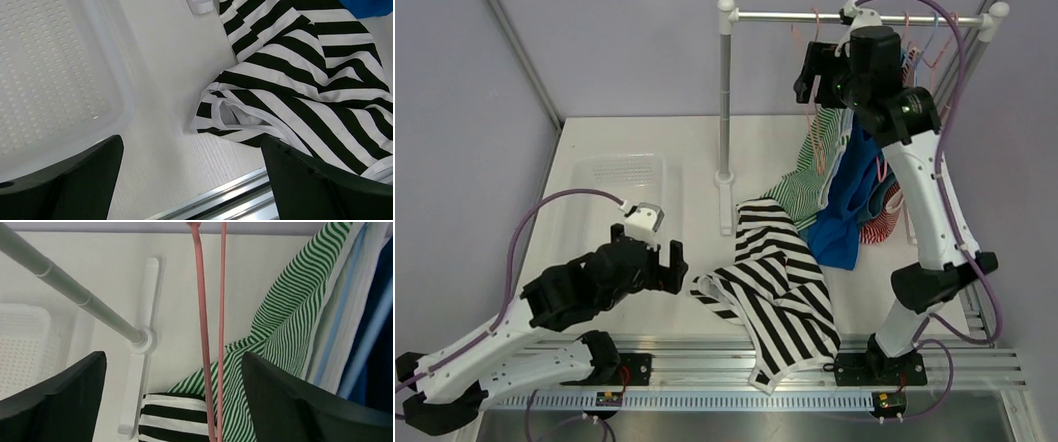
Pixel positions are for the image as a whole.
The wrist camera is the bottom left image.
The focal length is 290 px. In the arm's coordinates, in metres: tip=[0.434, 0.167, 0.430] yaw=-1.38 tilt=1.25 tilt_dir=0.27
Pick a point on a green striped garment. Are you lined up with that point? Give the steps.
Green striped garment: at (293, 318)
Spot straight below the gripper: (227, 410)
Gap right in the picture ≈ 0.100 m
Gap up in the picture ≈ 0.099 m
Picture right, in the arm's axes = (cos(yaw), sin(yaw)) = (cos(-1.38), sin(-1.38)) = (0.190, -0.982)
Picture up, in the arm's axes = (-sin(yaw), cos(yaw)) = (0.982, 0.190)
Move = gap right × picture right + gap up × picture up = 0.100 × (0.190, -0.982) + 0.099 × (0.982, 0.190) = (0.116, -0.079) m
Goal = tip + move = (0.434, 0.167) + (0.116, -0.079) = (0.550, 0.088) m
Length of the move = √(0.116² + (-0.079)²) = 0.140 m
Lined up (within 0.02 m)? 0.140 ≥ 0.02, so no
